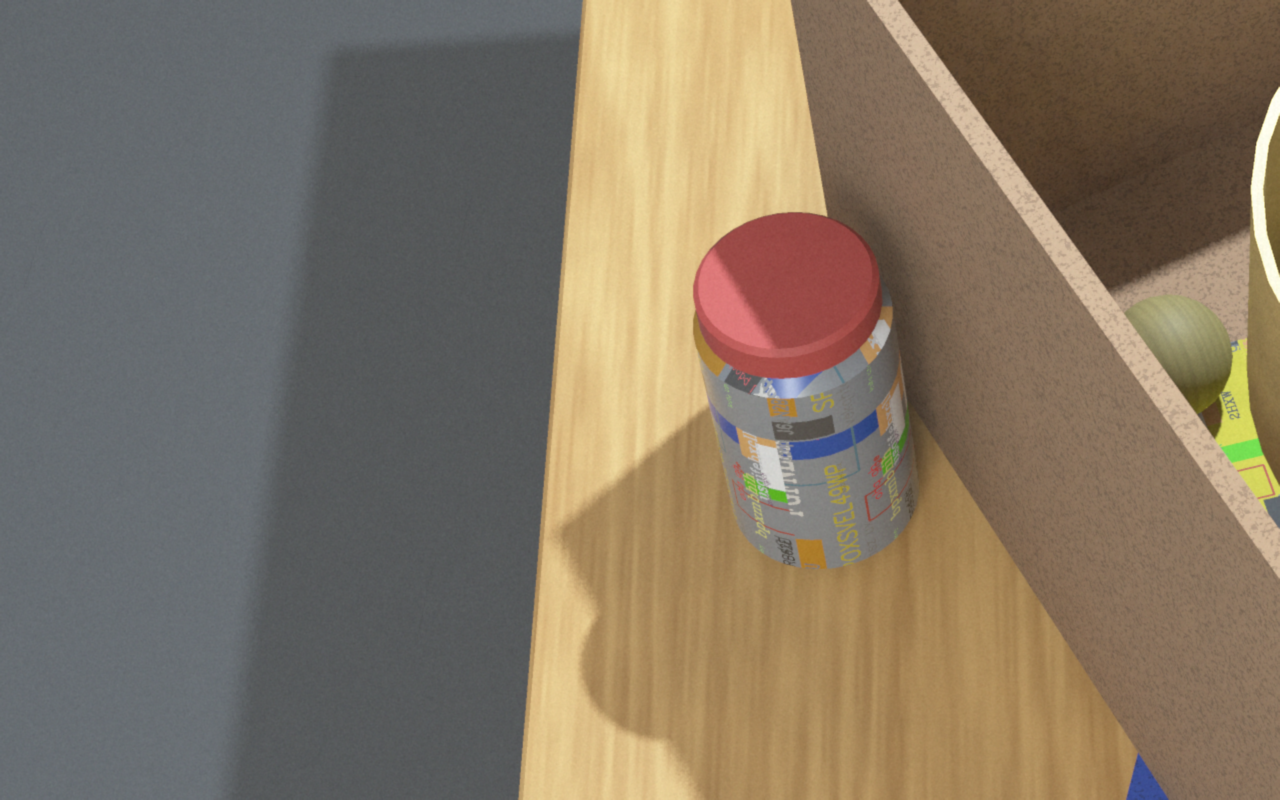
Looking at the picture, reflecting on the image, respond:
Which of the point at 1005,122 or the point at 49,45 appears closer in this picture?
the point at 1005,122

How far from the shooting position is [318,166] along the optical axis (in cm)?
239.4

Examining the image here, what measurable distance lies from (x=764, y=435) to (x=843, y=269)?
6.1 cm

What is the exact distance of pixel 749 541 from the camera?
1.194 m

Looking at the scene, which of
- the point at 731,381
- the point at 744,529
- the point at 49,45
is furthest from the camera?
the point at 49,45

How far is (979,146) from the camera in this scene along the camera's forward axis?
1003 mm

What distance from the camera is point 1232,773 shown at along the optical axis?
1026 mm

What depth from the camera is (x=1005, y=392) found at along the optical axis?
1.090m

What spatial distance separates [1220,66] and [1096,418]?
28.5cm

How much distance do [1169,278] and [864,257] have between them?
174 millimetres

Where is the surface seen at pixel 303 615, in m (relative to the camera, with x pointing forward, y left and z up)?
(2.164, 0.211, -0.135)

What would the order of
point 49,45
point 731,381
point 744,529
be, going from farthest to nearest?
point 49,45
point 744,529
point 731,381

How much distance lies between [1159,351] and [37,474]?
1252mm

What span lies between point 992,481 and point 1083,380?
166mm

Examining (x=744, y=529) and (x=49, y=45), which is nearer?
(x=744, y=529)

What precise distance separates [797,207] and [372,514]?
95.3 centimetres

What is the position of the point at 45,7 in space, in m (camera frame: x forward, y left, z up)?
(2.532, 0.435, 0.287)

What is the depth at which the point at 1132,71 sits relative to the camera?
1.226m

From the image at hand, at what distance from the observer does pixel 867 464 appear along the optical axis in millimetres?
1145

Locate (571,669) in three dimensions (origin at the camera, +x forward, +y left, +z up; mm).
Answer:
(1181, 23, -92)

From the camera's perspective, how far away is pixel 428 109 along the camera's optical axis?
2.411 meters

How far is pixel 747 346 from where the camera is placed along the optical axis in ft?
3.599

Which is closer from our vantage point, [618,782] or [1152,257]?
[618,782]
